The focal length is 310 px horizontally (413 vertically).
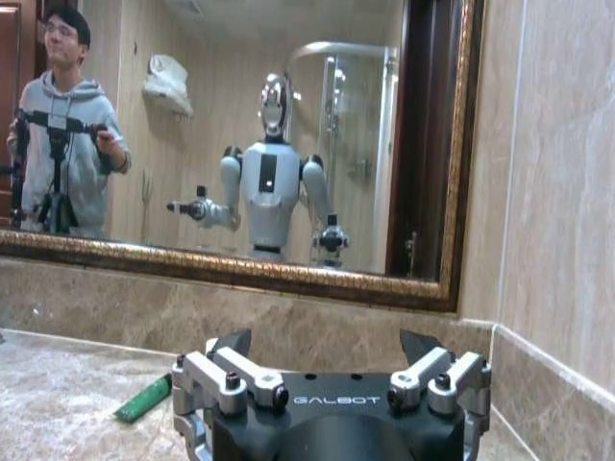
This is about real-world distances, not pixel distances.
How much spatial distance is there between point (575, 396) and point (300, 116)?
2.196m

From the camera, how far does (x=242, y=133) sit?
8.443 feet

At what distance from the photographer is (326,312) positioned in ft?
2.187

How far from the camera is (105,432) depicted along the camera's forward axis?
477mm

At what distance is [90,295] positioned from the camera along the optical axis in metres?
0.713

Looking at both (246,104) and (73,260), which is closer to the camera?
(73,260)

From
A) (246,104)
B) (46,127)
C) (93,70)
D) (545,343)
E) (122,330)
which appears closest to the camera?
(545,343)

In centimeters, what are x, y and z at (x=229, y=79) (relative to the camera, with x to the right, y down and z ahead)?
(-66.1, -98.7, 259.5)

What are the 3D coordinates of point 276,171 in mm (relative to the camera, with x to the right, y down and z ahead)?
(-142, -216, 1373)

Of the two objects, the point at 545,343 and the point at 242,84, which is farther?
the point at 242,84

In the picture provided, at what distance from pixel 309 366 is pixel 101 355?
0.450 m

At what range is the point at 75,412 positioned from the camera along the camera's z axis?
50.8 cm

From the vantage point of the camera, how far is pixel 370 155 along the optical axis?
84.08 inches

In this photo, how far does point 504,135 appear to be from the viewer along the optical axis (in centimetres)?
63.7

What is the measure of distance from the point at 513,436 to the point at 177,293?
69.5cm

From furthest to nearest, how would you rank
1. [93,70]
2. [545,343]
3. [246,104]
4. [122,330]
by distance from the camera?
[246,104]
[93,70]
[122,330]
[545,343]

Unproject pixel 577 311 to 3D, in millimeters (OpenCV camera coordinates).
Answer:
(388, 81, 445)

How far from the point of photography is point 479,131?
26.40 inches

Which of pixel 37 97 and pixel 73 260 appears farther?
pixel 37 97

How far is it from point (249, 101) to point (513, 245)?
232.3 centimetres

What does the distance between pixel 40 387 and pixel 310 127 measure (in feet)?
6.837

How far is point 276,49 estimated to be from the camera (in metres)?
2.566

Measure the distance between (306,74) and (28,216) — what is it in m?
1.740
